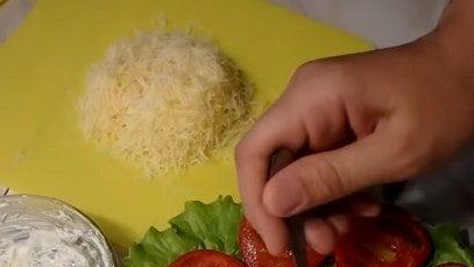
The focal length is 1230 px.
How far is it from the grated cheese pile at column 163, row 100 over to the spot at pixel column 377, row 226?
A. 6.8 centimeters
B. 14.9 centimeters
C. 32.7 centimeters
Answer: B
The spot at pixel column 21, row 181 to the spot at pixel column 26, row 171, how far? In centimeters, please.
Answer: 0.7 centimeters.
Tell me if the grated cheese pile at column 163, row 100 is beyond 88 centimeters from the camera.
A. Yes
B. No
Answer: B
